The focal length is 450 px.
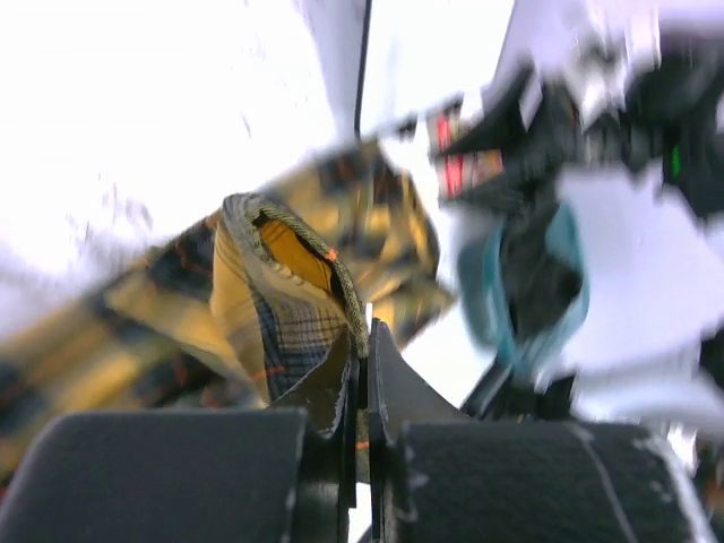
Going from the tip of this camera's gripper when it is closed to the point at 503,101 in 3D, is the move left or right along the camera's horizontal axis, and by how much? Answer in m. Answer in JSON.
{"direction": "right", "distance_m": 0.124}

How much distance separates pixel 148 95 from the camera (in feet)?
1.297

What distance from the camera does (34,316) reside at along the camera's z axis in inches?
12.78

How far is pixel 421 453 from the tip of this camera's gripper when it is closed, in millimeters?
118

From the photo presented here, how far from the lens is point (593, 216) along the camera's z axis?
857 millimetres

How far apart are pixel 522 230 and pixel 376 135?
1.115ft

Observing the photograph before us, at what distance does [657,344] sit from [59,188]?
1013 mm

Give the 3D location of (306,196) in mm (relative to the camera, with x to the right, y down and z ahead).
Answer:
(-69, -85, 493)

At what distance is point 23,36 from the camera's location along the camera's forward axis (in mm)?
333

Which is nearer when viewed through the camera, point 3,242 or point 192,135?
point 3,242

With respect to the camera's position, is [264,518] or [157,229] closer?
[264,518]

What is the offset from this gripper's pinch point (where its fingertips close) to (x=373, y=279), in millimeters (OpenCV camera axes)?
(8, -10, 385)

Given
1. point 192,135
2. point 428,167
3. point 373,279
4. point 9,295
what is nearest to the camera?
point 9,295

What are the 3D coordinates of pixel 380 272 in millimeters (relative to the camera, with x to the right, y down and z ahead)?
(15, -1, 546)

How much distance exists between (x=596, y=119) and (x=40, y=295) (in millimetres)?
463

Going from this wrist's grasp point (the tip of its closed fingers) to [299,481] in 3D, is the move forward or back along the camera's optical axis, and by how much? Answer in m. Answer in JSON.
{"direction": "back", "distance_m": 0.112}

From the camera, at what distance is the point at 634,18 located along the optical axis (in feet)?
1.039

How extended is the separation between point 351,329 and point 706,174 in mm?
377

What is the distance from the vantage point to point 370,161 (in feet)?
1.804

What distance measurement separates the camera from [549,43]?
77.0cm

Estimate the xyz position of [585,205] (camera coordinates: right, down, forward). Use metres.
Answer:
(0.422, -0.131, 0.856)

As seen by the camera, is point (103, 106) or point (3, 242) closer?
point (3, 242)

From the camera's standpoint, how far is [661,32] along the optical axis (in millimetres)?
328

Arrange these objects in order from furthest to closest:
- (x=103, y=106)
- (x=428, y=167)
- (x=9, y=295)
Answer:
(x=428, y=167) > (x=103, y=106) > (x=9, y=295)

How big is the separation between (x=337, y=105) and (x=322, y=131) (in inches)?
1.83

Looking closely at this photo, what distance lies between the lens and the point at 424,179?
2.216 ft

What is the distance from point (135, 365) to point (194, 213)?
0.148 metres
